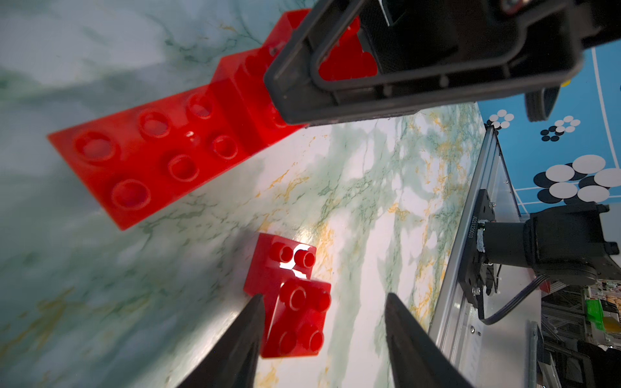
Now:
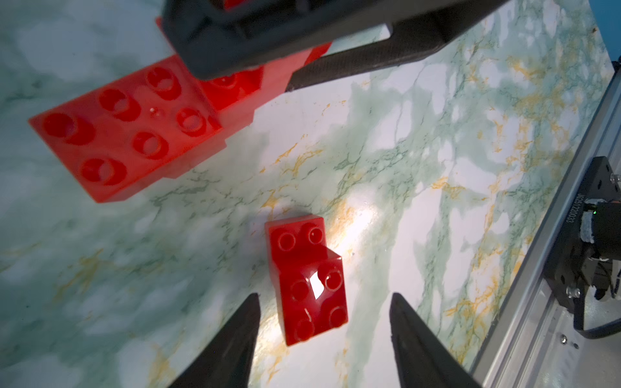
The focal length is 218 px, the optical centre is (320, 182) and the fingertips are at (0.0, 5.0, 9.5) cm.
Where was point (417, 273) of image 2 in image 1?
[380, 286]
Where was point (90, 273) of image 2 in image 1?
[52, 321]
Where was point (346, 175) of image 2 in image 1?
[328, 201]
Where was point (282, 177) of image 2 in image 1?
[275, 201]
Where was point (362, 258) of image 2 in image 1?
[340, 276]
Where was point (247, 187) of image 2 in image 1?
[243, 211]
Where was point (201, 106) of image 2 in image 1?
[235, 133]
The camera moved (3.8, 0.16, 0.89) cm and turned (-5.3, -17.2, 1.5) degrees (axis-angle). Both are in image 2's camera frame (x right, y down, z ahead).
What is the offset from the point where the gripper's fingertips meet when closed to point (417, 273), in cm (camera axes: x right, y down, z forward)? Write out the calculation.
In image 1: (380, 286)
Lens distortion: small
With the camera's turn undone = (380, 286) rotated by (5.3, 17.2, -1.5) degrees = (458, 272)
Parallax in x = 458 - 417 = 41 px
Pixels from centre = 458 - 320 = 138 px
Depth = (focal length · move right - pixels from centre · move ahead) / parallax = (218 · 3.8 - 138 · 0.89) / 41 = (828.4 - 122.82) / 41 = 705.58 / 41 = 17.2 cm
Right of the camera ≈ 7.6 cm
Down from the camera ≈ 6.7 cm
From the fingertips = (right, down, depth) - fingertips = (7.6, 6.7, 17.2) - (0.0, 5.0, 9.5) = (7.6, 1.7, 7.7) cm
Would the fingertips close on that exact spot? no
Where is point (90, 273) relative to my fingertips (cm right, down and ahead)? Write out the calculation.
In image 1: (52, 321)
Lens distortion: small
With the camera's turn undone = (52, 321) rotated by (5.3, 17.2, -1.5) degrees = (184, 270)
Parallax in x = 184 - 90 = 94 px
Pixels from centre = 184 - 320 = -136 px
Depth = (focal length · move right - pixels from centre · move ahead) / parallax = (218 · 3.8 - (-136) · 0.89) / 94 = (828.4 - (-121.04)) / 94 = 949.44 / 94 = 10.1 cm
Right of the camera ≈ -10.7 cm
Down from the camera ≈ 4.0 cm
From the fingertips = (right, down, depth) - fingertips = (-10.7, 4.0, 10.1) - (0.0, 5.0, 9.5) = (-10.7, -1.0, 0.6) cm
Would the fingertips close on that exact spot? no
